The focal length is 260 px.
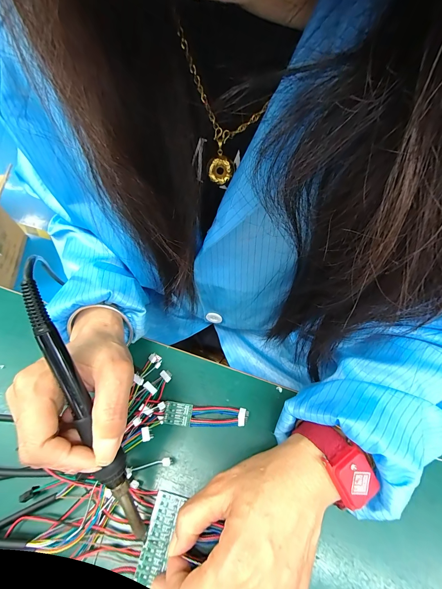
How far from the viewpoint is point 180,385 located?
27.0 centimetres

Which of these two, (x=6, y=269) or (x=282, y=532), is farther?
(x=6, y=269)

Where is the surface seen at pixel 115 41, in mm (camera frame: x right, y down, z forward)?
(-45, -108, 111)

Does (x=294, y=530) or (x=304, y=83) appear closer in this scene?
(x=304, y=83)

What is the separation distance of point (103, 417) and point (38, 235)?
5.998 ft

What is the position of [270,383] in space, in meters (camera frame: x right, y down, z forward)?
(0.051, 0.094, 0.271)

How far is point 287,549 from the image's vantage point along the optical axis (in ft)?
0.53

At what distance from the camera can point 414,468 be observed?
167 millimetres

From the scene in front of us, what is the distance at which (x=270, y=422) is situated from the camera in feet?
0.82

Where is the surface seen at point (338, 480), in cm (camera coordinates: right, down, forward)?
(8.0, 12.6, 17.6)

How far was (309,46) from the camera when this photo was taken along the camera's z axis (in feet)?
0.38

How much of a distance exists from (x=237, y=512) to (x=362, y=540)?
120 mm

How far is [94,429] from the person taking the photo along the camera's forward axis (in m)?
0.17

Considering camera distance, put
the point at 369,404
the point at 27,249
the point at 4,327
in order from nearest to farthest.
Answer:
the point at 369,404 < the point at 4,327 < the point at 27,249

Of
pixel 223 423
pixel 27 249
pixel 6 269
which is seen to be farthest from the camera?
pixel 27 249

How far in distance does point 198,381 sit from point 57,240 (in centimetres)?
26.6

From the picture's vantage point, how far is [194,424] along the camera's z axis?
0.826 ft

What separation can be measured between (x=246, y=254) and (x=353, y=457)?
16.6 centimetres

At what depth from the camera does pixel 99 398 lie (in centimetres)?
17.4

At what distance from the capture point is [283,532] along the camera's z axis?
16.2 centimetres

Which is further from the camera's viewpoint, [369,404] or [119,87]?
[369,404]

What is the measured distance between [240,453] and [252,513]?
2.82 inches
